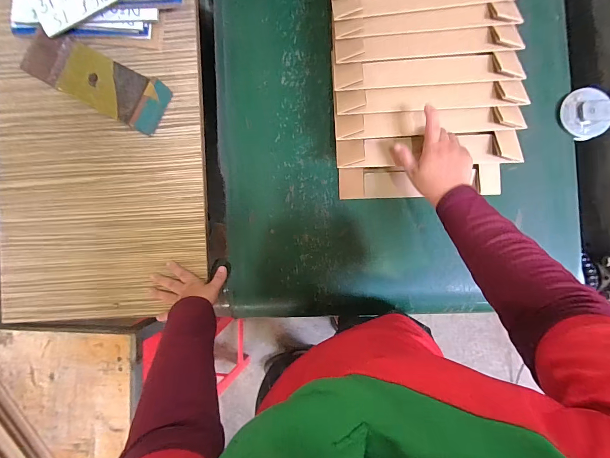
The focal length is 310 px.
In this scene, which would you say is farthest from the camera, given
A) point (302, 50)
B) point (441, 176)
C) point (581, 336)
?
point (302, 50)

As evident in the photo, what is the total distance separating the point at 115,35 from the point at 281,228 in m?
0.490

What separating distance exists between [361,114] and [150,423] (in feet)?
1.725

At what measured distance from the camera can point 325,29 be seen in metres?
0.646

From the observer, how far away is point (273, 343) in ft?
4.456

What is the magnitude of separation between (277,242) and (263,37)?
17.32 inches

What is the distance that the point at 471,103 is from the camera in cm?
51.4

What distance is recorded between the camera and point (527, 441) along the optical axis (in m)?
0.182

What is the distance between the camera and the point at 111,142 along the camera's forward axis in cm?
62.0

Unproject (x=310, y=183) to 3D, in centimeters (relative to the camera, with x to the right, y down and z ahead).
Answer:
(1.1, -9.3, 64.0)

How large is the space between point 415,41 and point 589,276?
1.853 feet

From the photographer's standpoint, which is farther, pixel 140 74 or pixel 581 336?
pixel 140 74

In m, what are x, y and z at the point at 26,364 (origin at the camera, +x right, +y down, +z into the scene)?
(-0.548, 0.267, 0.612)

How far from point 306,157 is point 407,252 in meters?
0.282

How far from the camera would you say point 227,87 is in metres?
0.667

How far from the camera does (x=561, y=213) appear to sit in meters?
0.585

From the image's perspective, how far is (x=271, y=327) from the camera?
1.348 m

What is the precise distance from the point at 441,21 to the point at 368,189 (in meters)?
0.309

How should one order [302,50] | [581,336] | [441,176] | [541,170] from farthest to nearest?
[302,50] → [541,170] → [441,176] → [581,336]

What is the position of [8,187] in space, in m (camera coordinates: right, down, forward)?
(-0.586, -0.083, 0.614)

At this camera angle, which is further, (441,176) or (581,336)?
(441,176)

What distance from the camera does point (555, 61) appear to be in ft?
1.896

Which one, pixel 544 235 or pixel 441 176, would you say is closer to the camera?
pixel 441 176
